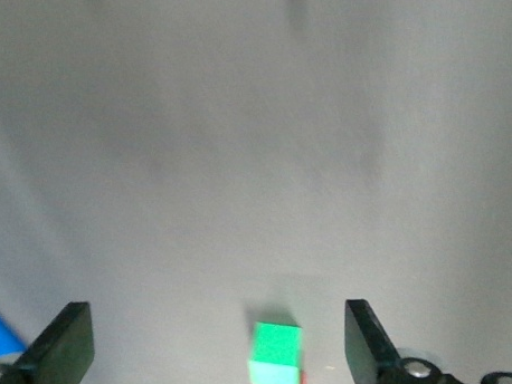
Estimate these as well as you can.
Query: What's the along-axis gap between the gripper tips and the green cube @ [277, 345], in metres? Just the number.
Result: 0.165
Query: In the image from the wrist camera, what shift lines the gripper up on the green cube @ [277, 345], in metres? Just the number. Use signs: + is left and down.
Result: -0.034, +0.093
